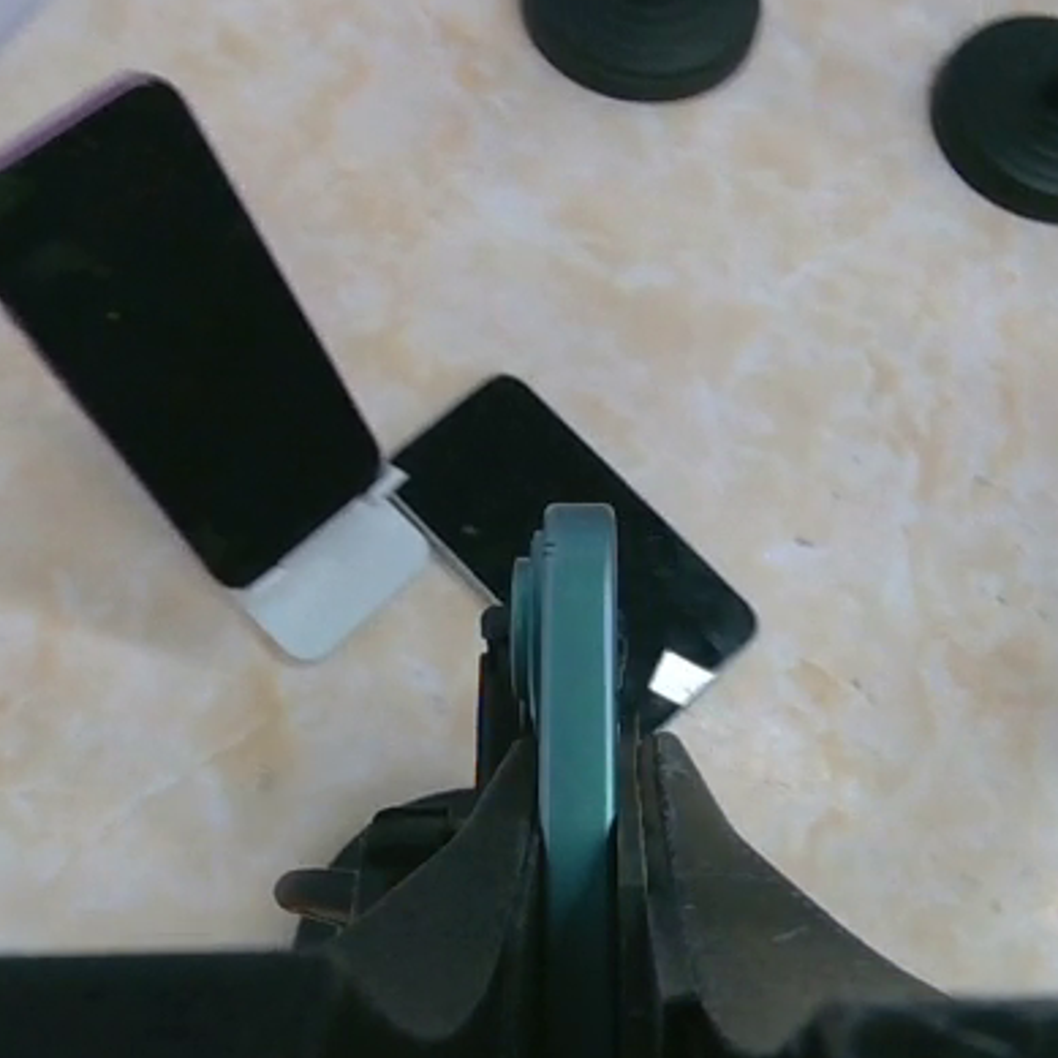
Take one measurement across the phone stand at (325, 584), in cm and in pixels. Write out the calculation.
True size ~ 6.6 cm
Endpoints: (267, 632), (407, 520)
Apparent size = sqrt((407 - 267)**2 + (632 - 520)**2) = 179 px
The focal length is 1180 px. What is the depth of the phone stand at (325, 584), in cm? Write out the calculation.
Distance = focal length * true size / apparent size = 1180 * 6.6 / 179 = 43.5 cm
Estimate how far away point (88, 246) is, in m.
0.31
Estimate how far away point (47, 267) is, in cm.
30.4
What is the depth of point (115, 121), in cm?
30.1
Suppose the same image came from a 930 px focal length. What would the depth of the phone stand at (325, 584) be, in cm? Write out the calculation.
Distance = focal length * true size / apparent size = 930 * 6.6 / 179 = 34.3 cm
